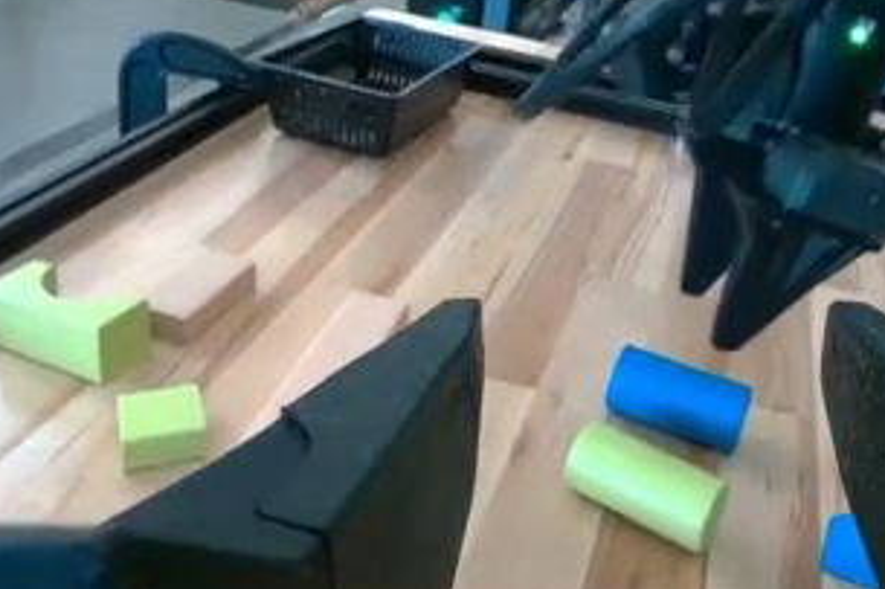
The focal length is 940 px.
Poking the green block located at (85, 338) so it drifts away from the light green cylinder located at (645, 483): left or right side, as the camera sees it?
Right.

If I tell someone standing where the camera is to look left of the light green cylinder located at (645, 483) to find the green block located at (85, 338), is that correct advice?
Yes.

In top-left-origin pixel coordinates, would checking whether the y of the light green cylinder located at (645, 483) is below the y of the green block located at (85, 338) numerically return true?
No.

